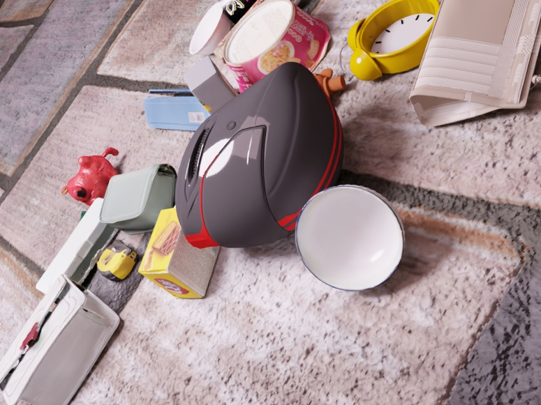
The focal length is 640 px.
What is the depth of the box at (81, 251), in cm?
112.2
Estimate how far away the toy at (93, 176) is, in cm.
123.6
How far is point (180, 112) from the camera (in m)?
1.125
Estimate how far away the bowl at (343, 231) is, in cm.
71.2
